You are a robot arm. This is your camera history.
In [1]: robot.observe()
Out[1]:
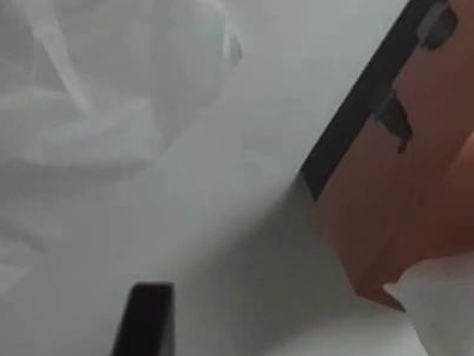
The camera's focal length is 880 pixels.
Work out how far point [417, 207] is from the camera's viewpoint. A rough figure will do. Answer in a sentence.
Point [417, 207] sits about 389 mm away.
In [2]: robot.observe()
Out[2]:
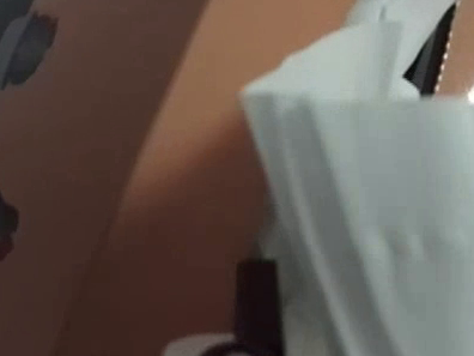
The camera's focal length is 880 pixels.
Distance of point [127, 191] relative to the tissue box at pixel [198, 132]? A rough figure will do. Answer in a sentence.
They're about 21 mm apart.
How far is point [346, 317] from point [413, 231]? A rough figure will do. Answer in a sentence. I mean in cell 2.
It comes to 18 mm.
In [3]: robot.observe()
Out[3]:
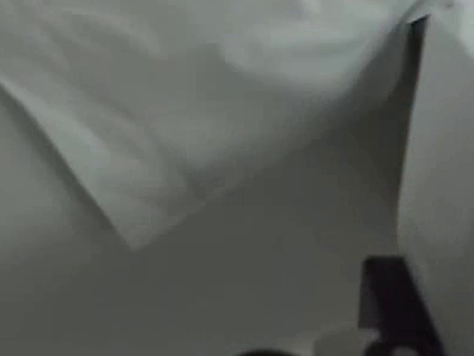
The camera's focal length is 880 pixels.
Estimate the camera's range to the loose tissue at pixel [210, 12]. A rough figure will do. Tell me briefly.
356 mm from the camera.
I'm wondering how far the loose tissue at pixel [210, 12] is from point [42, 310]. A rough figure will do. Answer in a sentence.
It's about 161 mm.
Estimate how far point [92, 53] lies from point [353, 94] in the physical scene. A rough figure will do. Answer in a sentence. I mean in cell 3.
My estimate is 109 mm.
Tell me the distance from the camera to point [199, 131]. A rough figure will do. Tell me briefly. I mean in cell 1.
Approximately 490 mm.
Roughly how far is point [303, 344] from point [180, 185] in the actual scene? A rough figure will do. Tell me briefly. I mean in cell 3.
Looks like 102 mm.
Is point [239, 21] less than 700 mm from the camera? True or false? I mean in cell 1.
True.
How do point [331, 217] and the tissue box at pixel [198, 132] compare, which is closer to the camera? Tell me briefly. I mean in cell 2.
Closer: point [331, 217]
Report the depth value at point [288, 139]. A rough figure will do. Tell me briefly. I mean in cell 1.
Approximately 502 mm.
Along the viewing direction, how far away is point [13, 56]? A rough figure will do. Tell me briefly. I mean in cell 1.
Roughly 451 mm from the viewpoint.
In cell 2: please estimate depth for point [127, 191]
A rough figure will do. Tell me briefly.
190 mm.
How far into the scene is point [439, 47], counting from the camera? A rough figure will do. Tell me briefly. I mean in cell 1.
420 mm or so.
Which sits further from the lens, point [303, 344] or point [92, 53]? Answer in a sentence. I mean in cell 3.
That's point [303, 344].
